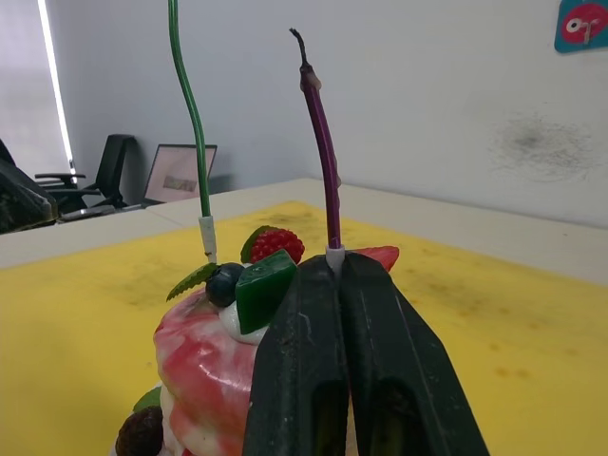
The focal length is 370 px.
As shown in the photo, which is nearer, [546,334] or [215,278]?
[215,278]

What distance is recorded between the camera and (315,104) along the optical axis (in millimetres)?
86

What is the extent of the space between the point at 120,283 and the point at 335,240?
289 millimetres

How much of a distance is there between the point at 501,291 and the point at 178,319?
0.896 feet

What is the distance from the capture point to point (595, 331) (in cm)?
24.6

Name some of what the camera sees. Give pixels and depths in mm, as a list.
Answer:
- red candle (321, 132): 87 mm
- cake (204, 366): 101 mm
- green candle (194, 113): 145 mm

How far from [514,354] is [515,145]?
0.460m

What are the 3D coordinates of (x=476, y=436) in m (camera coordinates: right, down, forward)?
(0.025, 0.031, 0.053)

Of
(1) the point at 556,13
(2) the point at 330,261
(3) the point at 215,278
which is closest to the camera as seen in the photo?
(2) the point at 330,261

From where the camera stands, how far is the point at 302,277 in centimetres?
8.2

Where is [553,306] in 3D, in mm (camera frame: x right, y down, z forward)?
(190, 63, 277)

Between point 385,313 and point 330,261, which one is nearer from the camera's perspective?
point 385,313

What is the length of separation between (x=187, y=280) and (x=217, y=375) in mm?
42

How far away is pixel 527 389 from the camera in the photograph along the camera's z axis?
19.3 centimetres

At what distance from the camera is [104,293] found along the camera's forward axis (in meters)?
0.303

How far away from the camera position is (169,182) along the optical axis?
48.81 inches

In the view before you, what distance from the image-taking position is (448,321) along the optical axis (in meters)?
0.258

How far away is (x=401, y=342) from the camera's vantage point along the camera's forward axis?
0.064 m
